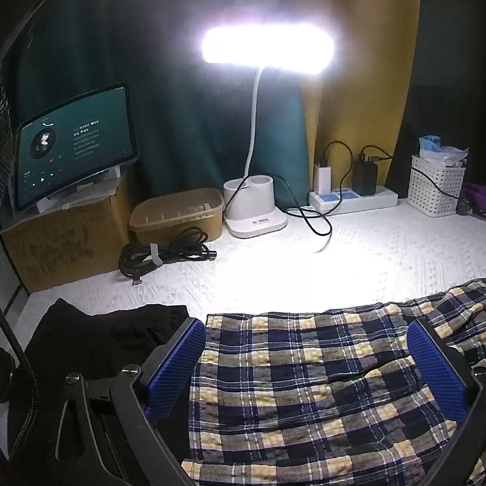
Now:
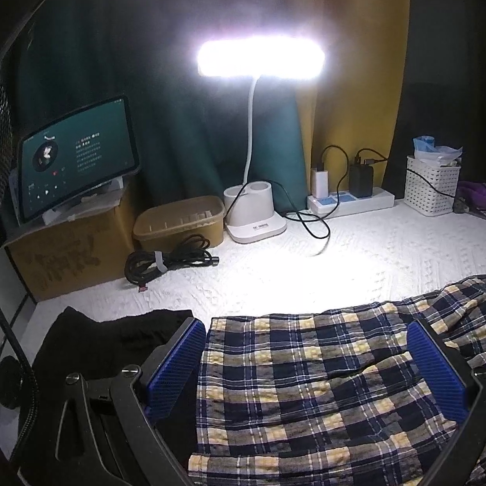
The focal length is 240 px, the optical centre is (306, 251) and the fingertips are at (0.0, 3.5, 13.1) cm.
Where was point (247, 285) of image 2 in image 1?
[245, 281]
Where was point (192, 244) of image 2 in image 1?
[189, 237]
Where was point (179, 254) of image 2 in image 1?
[175, 247]
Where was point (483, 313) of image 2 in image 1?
out of view
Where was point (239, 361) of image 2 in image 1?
[235, 361]
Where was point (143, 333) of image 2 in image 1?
[135, 329]
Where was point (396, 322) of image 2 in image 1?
[400, 324]
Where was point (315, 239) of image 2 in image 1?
[317, 236]
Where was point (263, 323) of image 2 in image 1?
[261, 322]
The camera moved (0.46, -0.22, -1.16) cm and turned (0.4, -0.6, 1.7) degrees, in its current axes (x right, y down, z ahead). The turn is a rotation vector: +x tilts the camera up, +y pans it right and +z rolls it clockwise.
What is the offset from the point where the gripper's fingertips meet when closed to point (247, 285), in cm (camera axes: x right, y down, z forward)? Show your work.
Match in image 1: (245, 281)
Lens distortion: small
Corrected for the turn = (245, 281) rotated by (-0.4, 0.6, -1.7) degrees = (249, 284)
Parallax in x = 249 - 247 = 2 px, too small to triangulate
Depth ~ 29.6 cm
Right of the camera ~ -7.4 cm
Down from the camera ~ 4.4 cm
From the fingertips = (right, down, depth) - fingertips = (-7.4, 4.4, 29.6) - (0.0, 3.5, 13.1) = (-7.4, 0.9, 16.5) cm
Between the fingers? no
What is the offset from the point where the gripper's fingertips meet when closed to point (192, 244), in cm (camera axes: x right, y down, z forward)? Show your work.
Match in image 1: (189, 237)
Lens distortion: too large to triangulate
Depth ~ 33.0 cm
Right of the camera ~ -17.0 cm
Down from the camera ~ -0.9 cm
From the fingertips = (right, down, depth) - fingertips = (-17.0, -0.9, 33.0) - (0.0, 3.5, 13.1) = (-17.0, -4.4, 19.9) cm
Between the fingers? no
